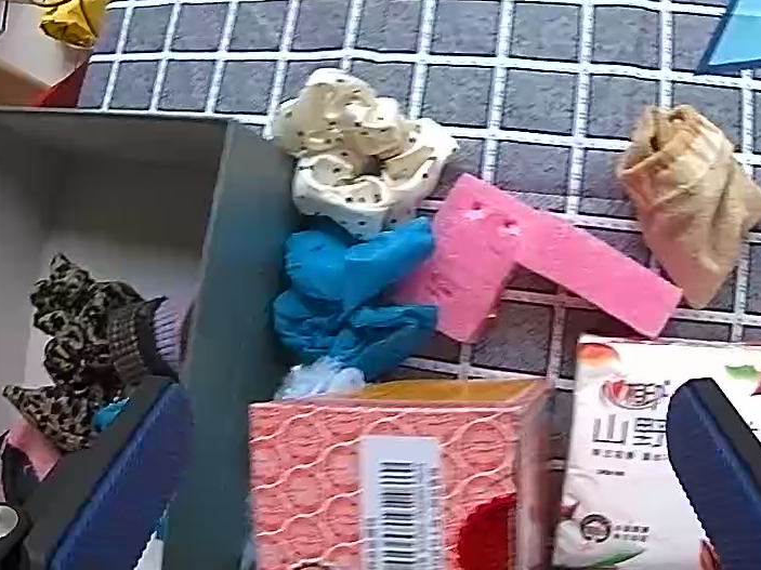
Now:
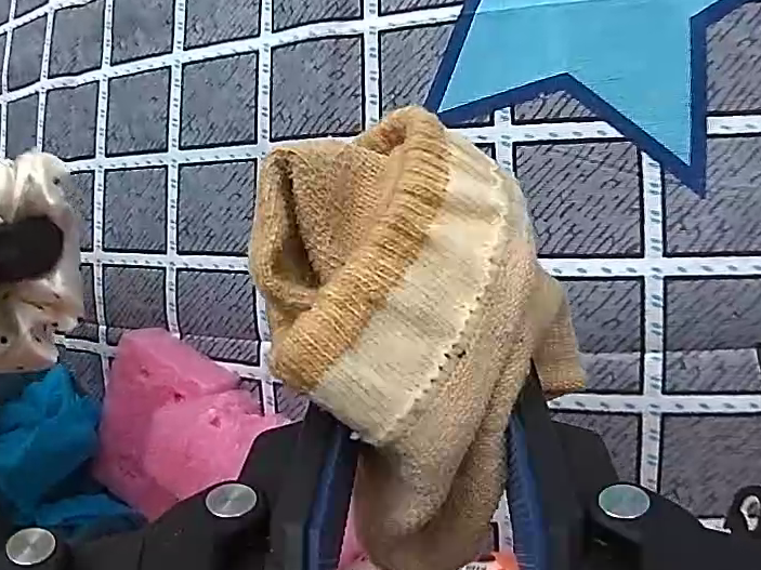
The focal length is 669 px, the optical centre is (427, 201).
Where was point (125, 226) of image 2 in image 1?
[445, 106]
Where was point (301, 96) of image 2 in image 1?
[619, 39]
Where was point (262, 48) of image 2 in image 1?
[586, 4]
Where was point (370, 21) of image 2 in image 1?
[665, 4]
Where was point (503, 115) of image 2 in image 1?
[747, 73]
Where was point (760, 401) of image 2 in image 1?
out of view
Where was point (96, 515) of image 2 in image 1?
[424, 316]
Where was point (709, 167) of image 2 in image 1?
out of view
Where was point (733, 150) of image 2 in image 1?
out of view
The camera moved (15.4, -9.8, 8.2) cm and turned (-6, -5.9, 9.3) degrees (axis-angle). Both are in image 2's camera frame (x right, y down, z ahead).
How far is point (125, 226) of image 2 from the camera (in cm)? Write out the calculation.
Same point in image 1: (445, 106)
Lens distortion: too large to triangulate
Depth by eye ≈ 24.8 cm
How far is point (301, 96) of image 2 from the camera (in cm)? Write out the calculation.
Same point in image 1: (619, 39)
Lens distortion: too large to triangulate
Depth by eye ≈ 21.8 cm
